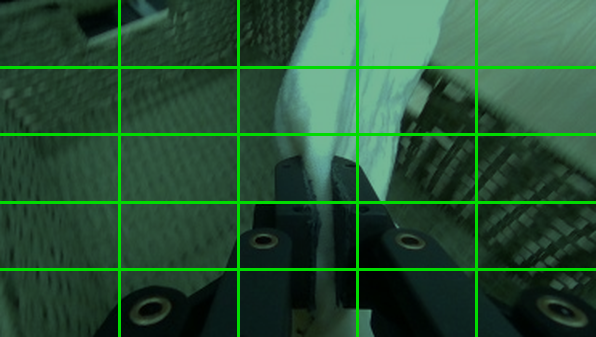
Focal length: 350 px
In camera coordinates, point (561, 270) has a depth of nine inches.
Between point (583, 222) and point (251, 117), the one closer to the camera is point (583, 222).
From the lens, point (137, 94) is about fourteen inches away.
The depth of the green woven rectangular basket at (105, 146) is thirteen inches.
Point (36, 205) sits nine inches from the camera.
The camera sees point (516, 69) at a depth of sixteen inches.
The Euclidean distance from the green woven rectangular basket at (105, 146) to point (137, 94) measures three inches.
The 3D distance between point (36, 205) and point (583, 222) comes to thirteen inches.
